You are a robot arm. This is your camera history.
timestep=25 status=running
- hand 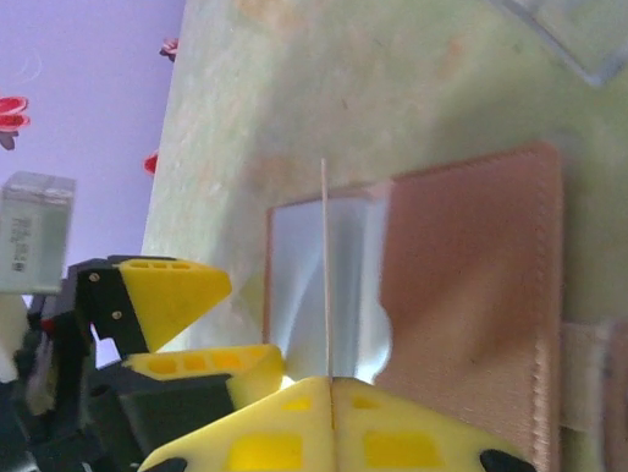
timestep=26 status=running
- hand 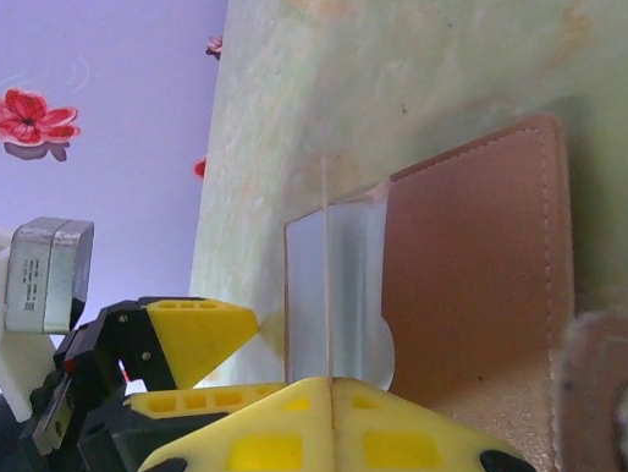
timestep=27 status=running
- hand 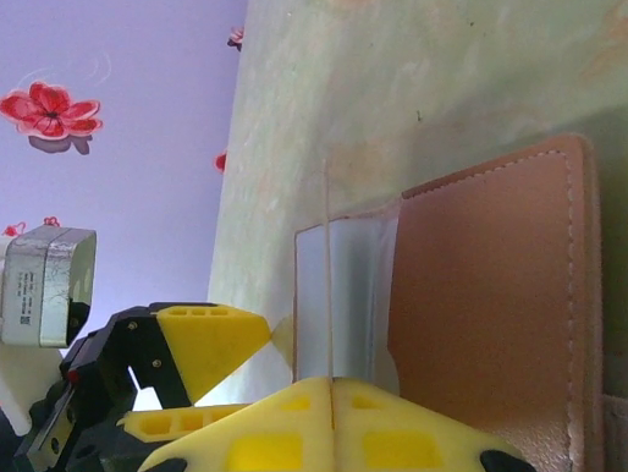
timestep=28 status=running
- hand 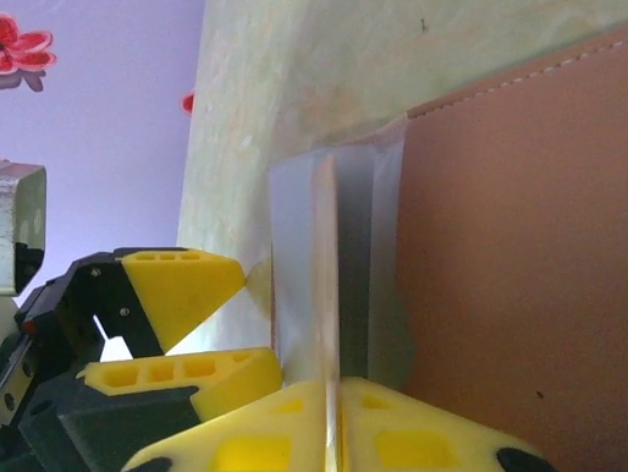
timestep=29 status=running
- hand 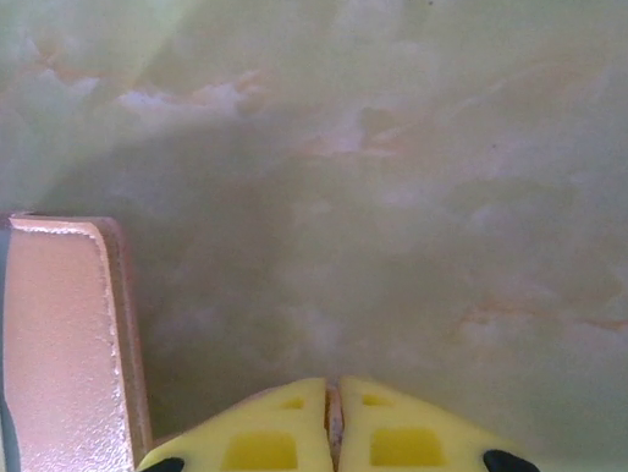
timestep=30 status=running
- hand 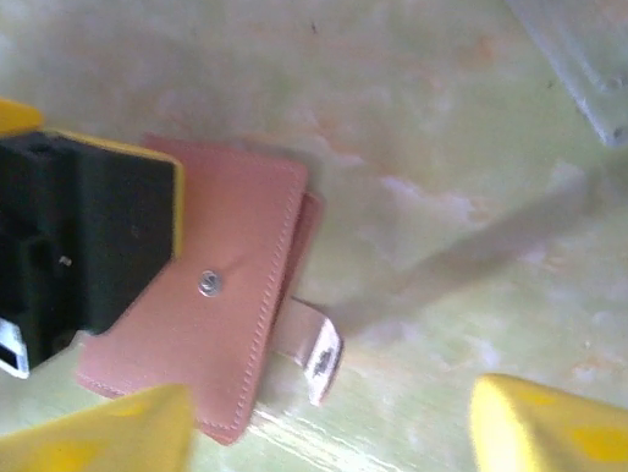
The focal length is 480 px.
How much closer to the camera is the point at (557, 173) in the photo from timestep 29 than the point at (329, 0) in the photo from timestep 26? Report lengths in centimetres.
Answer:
16.1
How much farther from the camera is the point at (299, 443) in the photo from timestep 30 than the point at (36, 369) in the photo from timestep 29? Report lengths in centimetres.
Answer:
6.9
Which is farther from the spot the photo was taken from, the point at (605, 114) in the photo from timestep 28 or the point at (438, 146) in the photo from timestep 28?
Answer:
point at (438, 146) in the photo from timestep 28
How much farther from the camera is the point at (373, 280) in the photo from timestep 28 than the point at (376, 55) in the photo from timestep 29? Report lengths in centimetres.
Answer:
3.8
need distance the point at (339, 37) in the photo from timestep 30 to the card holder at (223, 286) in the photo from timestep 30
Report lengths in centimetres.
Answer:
11.0
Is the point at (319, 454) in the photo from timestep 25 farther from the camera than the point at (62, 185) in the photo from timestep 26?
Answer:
Nope
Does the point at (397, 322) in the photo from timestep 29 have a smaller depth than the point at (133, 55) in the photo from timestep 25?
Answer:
Yep
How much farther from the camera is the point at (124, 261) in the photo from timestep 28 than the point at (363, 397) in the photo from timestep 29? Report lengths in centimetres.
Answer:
16.3
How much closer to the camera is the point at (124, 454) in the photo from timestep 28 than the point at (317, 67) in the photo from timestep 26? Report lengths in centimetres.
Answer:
10.7
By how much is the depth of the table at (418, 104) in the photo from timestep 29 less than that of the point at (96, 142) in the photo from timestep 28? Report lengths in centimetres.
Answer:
51.9
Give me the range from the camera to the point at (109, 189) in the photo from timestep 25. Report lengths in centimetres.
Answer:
68.7
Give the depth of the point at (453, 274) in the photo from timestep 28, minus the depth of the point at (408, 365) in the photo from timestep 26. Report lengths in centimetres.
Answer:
-3.1
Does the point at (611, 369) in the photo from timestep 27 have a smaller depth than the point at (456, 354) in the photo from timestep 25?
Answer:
Yep
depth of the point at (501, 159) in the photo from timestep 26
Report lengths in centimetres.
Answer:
10.3
